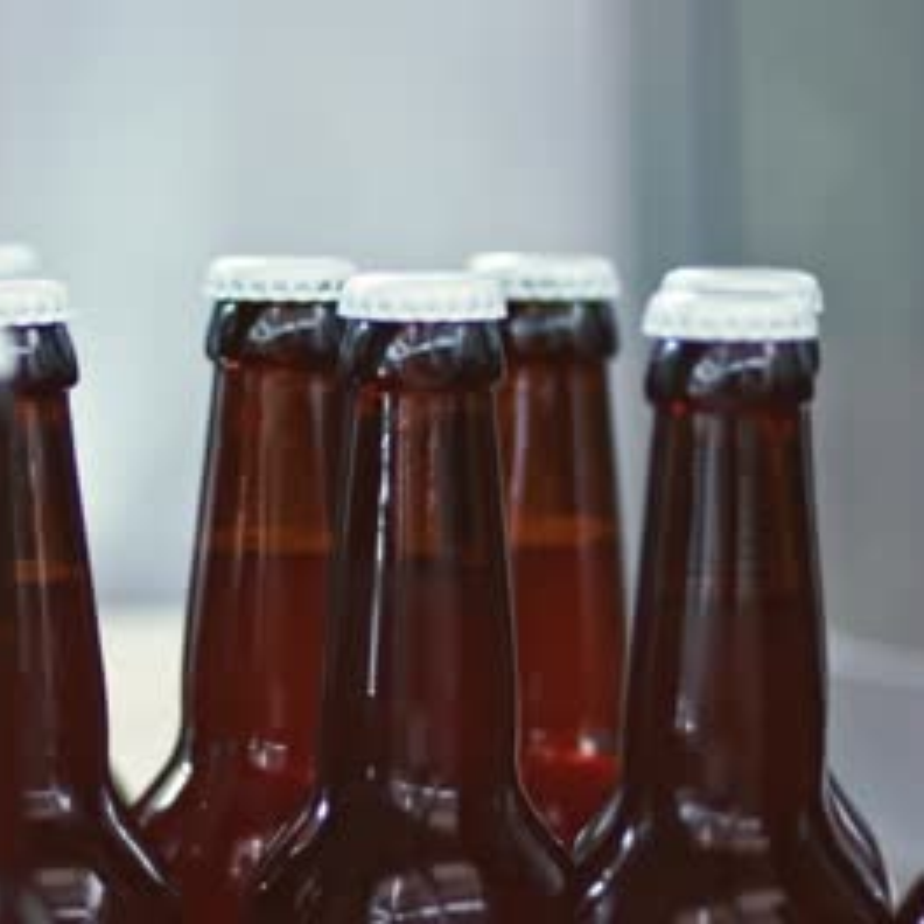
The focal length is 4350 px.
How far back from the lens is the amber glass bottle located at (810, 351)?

76.4 cm

